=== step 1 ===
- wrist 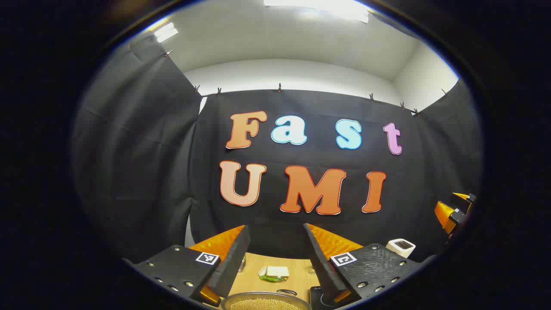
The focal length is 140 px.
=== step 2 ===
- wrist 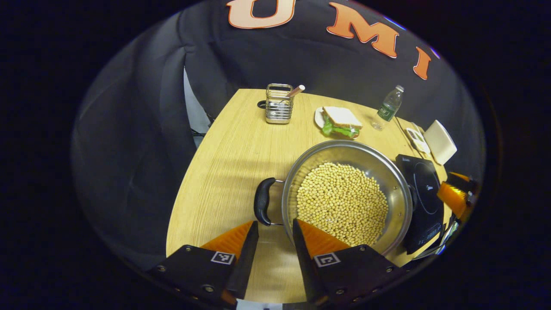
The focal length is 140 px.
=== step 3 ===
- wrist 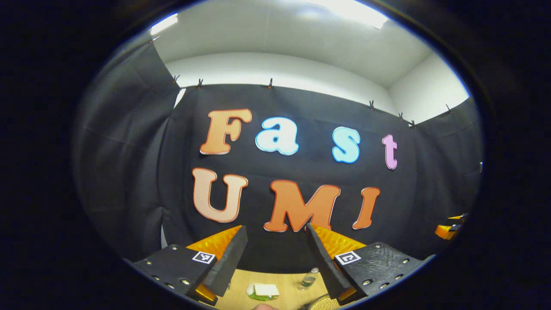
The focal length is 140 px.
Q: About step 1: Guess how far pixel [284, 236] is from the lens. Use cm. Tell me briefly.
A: About 50.7 cm from the camera.
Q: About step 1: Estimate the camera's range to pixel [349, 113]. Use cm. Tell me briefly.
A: 58.0 cm, roughly.
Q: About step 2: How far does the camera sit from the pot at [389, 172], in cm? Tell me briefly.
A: Approximately 22.8 cm.
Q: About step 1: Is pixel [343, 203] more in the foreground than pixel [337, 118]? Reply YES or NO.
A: YES
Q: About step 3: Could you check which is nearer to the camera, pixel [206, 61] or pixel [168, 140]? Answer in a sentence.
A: I'd say pixel [168, 140].
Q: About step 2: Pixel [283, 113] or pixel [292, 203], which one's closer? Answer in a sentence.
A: It's pixel [292, 203].
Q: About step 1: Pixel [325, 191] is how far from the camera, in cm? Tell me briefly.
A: About 51.5 cm from the camera.
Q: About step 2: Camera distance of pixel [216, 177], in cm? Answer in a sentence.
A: It's 27.7 cm away.
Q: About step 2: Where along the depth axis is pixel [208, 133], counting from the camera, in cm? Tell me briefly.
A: Close to 37.3 cm.
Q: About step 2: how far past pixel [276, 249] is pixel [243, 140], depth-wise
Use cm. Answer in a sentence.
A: That's about 16.6 cm.
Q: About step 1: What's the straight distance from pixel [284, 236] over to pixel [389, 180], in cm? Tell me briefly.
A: ~57.9 cm
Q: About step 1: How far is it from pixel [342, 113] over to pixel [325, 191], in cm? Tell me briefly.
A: roughly 42.3 cm
